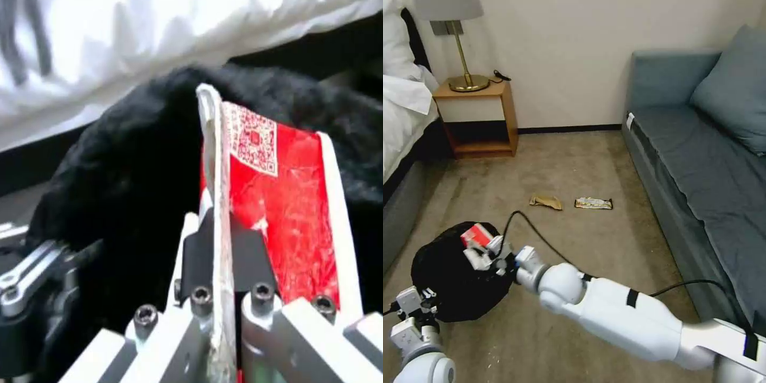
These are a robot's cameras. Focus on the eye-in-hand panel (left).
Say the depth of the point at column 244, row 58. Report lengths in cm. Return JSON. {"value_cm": 65.4}
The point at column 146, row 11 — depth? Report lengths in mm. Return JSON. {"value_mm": 479}
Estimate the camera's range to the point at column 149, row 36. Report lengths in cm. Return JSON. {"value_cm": 49.5}
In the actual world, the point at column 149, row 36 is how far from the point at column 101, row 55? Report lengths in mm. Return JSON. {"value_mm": 86}
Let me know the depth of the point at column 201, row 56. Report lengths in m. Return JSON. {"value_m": 0.567}
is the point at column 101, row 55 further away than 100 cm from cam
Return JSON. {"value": false}
